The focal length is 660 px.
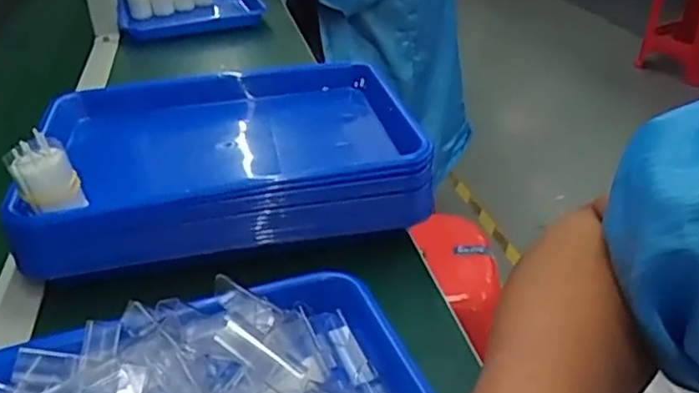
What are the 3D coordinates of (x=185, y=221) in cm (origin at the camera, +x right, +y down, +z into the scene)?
(-12.3, 1.9, 49.9)

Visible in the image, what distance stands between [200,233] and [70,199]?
0.098 meters

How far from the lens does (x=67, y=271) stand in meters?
0.497

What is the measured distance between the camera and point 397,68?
1.445m

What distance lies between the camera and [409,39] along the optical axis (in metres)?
1.429

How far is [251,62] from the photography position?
1069 millimetres

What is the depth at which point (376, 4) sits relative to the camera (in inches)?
52.53

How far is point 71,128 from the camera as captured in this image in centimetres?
65.2

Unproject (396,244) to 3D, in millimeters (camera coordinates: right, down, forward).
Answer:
(39, 40, 547)

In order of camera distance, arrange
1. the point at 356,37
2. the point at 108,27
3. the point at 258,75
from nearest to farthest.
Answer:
the point at 258,75, the point at 108,27, the point at 356,37

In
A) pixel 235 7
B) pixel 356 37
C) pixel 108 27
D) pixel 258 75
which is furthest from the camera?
pixel 356 37

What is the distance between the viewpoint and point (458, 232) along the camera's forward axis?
1.178m

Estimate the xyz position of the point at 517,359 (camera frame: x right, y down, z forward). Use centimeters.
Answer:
(6.6, 6.4, 26.3)

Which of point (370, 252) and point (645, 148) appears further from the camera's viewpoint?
point (370, 252)

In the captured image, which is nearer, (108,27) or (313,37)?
(108,27)

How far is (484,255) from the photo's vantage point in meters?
1.120

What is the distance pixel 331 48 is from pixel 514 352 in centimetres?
121.4

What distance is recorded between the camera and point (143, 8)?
115.5 cm

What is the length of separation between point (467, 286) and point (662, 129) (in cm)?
79.4

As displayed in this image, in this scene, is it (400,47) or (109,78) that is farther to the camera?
(400,47)

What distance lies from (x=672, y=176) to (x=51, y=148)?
0.406 meters

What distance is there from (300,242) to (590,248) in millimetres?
247

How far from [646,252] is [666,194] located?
24 mm
